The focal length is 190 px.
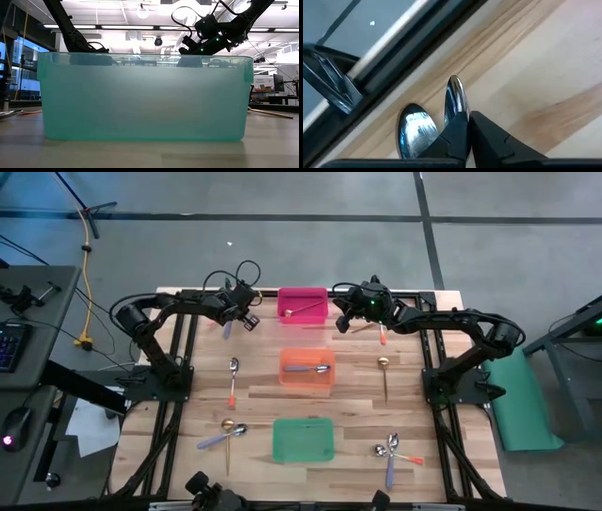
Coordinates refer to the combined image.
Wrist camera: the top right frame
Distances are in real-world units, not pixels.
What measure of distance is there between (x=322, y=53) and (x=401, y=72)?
2.78 inches

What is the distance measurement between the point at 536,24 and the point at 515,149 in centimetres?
8.1

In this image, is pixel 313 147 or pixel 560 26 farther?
pixel 313 147

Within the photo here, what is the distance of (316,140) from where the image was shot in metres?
0.153

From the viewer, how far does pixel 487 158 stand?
0.233 ft

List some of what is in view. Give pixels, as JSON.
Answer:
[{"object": "purple-handled spoon", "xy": [455, 96]}]

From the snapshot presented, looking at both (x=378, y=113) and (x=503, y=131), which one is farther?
(x=378, y=113)

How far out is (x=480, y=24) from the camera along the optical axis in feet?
0.414

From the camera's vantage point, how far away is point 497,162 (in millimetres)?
62

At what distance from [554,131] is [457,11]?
9.2 cm

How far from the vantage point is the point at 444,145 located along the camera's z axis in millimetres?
65

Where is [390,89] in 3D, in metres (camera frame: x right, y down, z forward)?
(-0.047, 0.004, 0.144)

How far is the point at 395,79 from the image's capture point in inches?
5.50

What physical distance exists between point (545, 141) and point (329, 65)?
154 millimetres

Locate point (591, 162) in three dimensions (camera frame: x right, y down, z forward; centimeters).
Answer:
(2.6, 1.5, 3.5)

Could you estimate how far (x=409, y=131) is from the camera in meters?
0.127

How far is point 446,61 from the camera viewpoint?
13.2cm

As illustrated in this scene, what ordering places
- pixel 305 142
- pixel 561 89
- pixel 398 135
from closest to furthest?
pixel 561 89
pixel 398 135
pixel 305 142
